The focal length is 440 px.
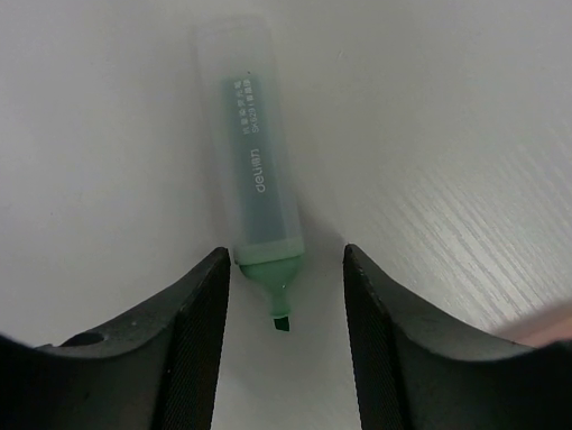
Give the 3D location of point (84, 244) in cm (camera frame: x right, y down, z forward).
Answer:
(-7.0, 1.0, 15.4)

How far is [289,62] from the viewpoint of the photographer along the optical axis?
14.5 centimetres

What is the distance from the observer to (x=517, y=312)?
0.15 m

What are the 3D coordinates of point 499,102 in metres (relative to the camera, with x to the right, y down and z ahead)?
(0.070, -0.037, 0.143)

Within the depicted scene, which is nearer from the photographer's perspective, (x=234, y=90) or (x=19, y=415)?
(x=19, y=415)

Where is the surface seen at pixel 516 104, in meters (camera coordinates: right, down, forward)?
(0.076, -0.036, 0.142)

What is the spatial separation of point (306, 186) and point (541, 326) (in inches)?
3.60

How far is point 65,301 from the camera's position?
0.16 meters

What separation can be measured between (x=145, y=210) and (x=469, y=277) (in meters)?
0.11

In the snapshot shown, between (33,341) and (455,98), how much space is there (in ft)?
0.56

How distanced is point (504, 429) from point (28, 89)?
16.6 cm

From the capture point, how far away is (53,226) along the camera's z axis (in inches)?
6.04

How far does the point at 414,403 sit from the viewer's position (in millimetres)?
63

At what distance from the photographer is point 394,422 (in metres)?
0.07

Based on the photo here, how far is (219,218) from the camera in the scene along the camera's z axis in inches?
5.93

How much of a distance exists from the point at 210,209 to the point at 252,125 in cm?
3.2

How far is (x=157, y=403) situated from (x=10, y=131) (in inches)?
4.99

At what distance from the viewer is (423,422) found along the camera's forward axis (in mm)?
61

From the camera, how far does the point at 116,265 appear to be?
15.4 centimetres

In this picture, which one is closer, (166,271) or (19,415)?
(19,415)
